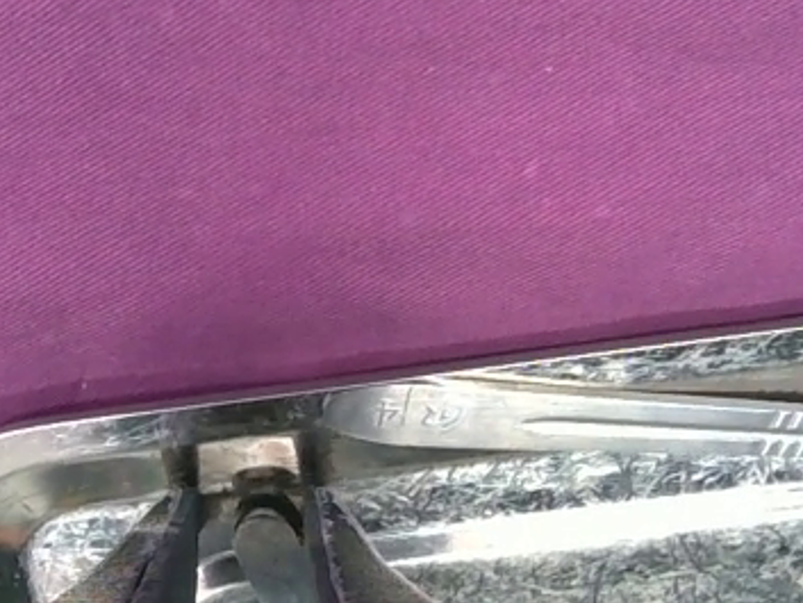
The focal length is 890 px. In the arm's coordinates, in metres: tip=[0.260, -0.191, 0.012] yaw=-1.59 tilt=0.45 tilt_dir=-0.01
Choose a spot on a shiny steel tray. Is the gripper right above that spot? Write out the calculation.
Shiny steel tray: at (765, 542)
Spot straight below the gripper: (252, 501)
Gap right in the image ≈ 0.089 m
Gap up in the image ≈ -0.008 m
Image right, in the arm's axes = (cos(yaw), sin(yaw)) = (cos(-1.59), sin(-1.59)) = (-0.019, -1.000)
Image up, in the arm's axes = (-sin(yaw), cos(yaw)) = (1.000, -0.019)
Move = gap right × image right + gap up × image up = 0.089 × (-0.019, -1.000) + (-0.008) × (1.000, -0.019) = (-0.010, -0.089) m
New position = tip + move = (0.260, -0.191) + (-0.010, -0.089) = (0.250, -0.280) m
Length of the move = √((-0.010)² + (-0.089)²) = 0.090 m
Lined up (within 0.02 m)? 0.090 ≥ 0.02, so no
